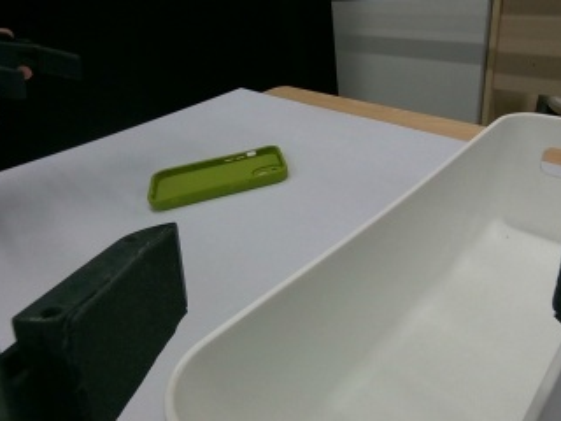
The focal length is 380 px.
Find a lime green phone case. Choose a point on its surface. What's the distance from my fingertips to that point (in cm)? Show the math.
Where the fingertips would meet: at (364, 232), depth ≈ 11.2 cm
Lime green phone case: at (197, 181), depth ≈ 43.5 cm
Forward = object depth - fingertip depth = 43.5 - 11.2 = 32.3 cm
Right of the fingertips ≈ -16.5 cm
Down from the fingertips ≈ -3.9 cm
Total distance = √(forward² + right² + down²) = √(32.3² + (-16.5)² + (-3.9)²) = 36.5 cm
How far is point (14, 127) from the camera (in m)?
0.912
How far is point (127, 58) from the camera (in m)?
1.050
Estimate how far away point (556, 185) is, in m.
0.275
